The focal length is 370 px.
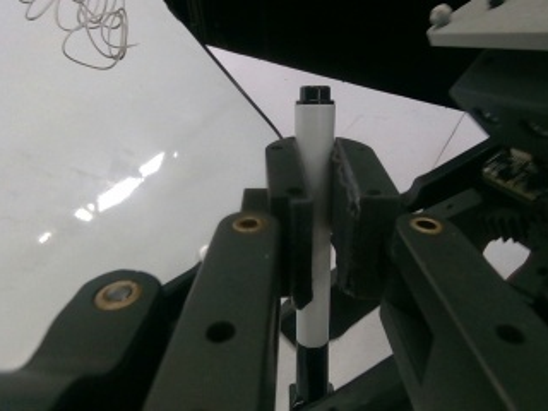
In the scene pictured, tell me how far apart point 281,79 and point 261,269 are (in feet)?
1.444

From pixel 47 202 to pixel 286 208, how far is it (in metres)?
0.160

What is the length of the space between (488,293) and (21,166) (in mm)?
216

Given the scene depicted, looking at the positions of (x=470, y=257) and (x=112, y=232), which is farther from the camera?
(x=112, y=232)

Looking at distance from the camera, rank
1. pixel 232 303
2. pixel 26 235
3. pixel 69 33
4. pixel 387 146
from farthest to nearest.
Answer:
pixel 387 146
pixel 69 33
pixel 26 235
pixel 232 303

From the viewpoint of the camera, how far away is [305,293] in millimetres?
94

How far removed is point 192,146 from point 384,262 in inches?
7.35

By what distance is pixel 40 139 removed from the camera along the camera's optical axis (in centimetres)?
20.4

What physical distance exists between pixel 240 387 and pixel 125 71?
24.1cm

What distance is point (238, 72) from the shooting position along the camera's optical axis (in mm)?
483

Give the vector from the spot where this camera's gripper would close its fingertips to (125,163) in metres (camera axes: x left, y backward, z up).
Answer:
(0.097, -0.115, 0.020)

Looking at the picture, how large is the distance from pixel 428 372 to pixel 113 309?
56 millimetres

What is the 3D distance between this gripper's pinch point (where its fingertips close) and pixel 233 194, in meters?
0.151

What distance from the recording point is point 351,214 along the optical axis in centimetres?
9.0

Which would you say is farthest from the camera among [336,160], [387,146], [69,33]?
[387,146]

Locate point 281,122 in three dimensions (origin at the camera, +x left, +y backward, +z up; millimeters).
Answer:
(-9, -401, 89)

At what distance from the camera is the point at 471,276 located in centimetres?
6.6

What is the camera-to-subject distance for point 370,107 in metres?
0.419

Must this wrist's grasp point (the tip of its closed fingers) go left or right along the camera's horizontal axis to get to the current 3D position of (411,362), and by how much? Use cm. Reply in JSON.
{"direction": "right", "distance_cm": 1.8}

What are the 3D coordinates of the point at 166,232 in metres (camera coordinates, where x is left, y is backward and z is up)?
(0.063, -0.222, -0.016)

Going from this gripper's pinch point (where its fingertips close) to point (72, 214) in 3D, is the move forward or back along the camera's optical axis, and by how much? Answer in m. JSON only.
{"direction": "forward", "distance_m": 0.092}

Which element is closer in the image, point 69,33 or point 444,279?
point 444,279

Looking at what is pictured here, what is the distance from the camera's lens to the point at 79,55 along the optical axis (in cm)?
23.0

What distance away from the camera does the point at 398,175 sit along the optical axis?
0.328 metres

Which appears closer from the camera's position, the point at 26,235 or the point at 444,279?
the point at 444,279

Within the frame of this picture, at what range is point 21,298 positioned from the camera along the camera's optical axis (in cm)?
17.7

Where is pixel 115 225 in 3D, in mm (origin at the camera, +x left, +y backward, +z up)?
(87, -208, -11)
